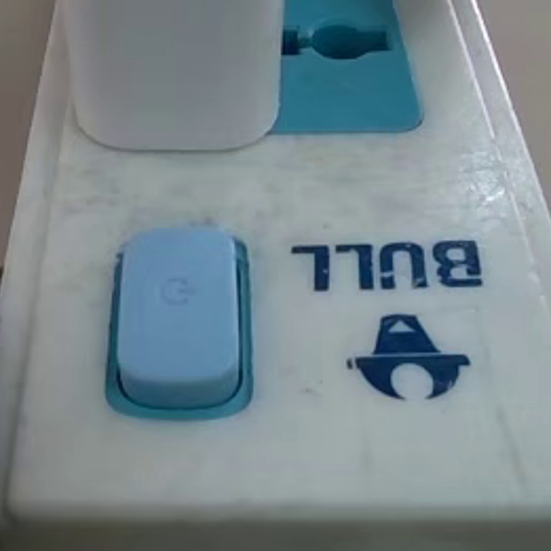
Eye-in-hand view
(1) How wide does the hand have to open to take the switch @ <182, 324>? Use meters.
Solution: 0.011
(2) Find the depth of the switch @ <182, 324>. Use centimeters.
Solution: 7.4
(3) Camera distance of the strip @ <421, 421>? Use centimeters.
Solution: 7.1
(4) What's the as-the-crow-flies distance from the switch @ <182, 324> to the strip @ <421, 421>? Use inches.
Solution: 0.9
